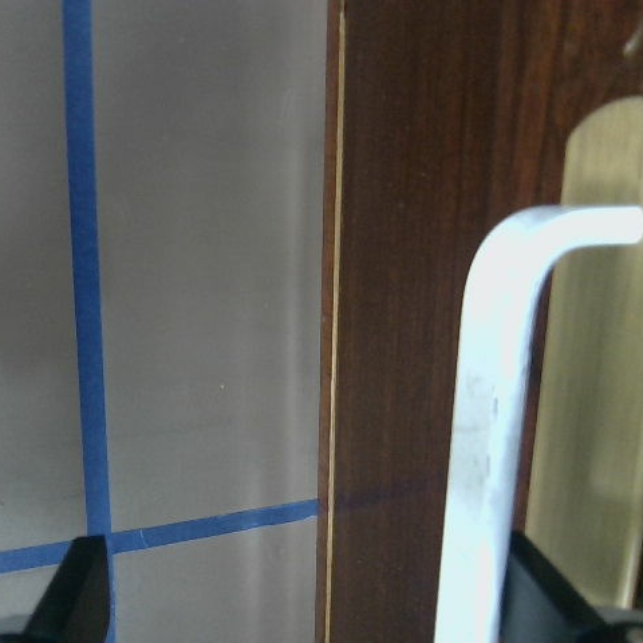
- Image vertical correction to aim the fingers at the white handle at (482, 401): up
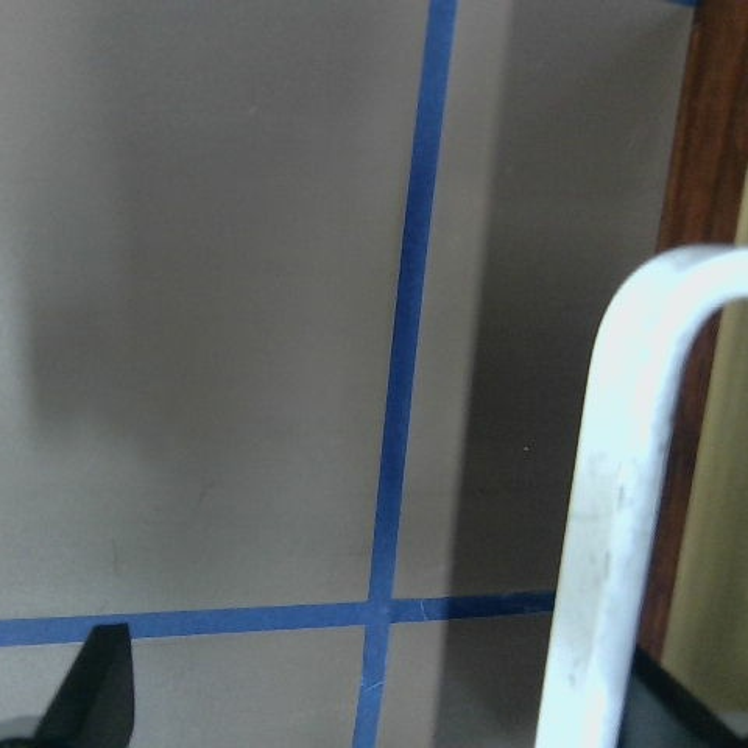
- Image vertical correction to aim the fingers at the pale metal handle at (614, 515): up
